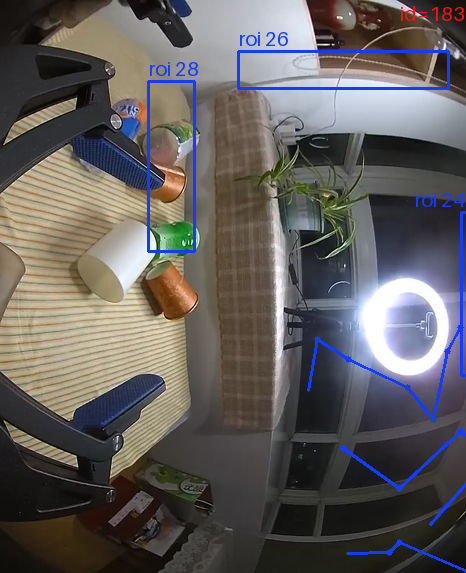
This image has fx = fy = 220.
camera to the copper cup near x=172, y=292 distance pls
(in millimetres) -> I'd estimate 361 mm.
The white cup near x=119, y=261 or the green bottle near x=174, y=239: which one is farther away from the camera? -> I'd go with the green bottle.
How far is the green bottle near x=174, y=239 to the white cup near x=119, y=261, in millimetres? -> Roughly 139 mm.
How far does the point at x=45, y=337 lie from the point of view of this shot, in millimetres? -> 188 mm.
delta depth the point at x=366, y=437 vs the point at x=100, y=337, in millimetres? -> Around 707 mm deeper.
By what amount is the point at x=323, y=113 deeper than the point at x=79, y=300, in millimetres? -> About 318 mm further away.
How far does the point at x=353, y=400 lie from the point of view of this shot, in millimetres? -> I'd say 1044 mm.
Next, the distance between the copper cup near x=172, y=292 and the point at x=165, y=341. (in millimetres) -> About 118 mm apart.
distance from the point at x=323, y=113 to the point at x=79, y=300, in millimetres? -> Close to 883 mm.
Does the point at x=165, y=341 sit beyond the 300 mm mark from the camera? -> Yes
